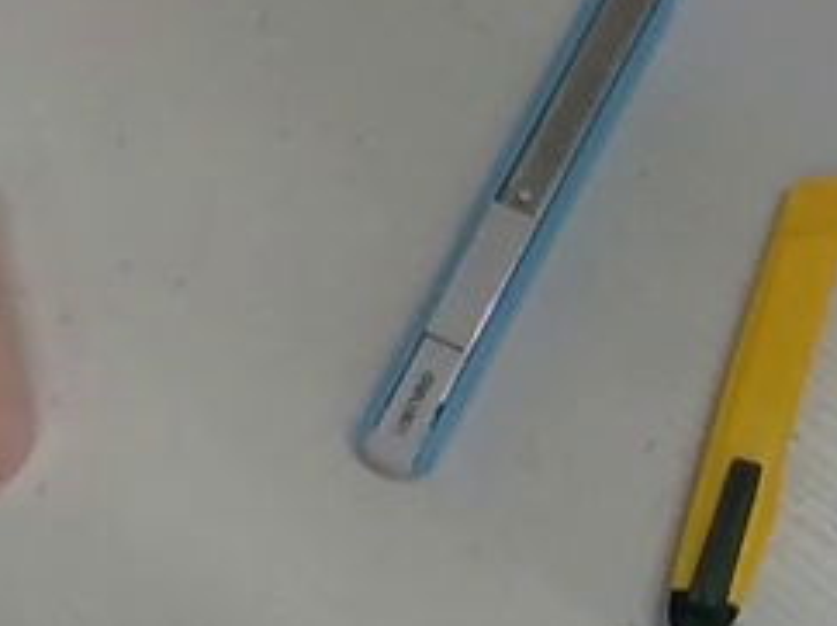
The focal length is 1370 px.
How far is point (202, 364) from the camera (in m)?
0.32
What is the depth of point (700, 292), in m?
0.29
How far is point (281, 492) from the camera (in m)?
0.31
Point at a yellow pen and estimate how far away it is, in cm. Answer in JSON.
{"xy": [759, 413], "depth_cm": 27.7}
